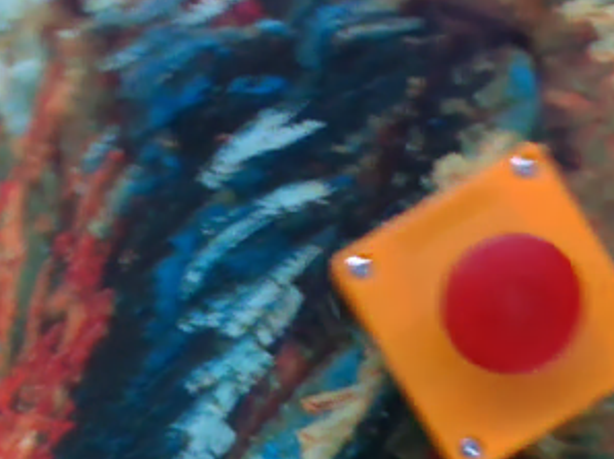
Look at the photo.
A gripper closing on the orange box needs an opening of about 7.3 cm.
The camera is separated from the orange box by 27.4 cm.
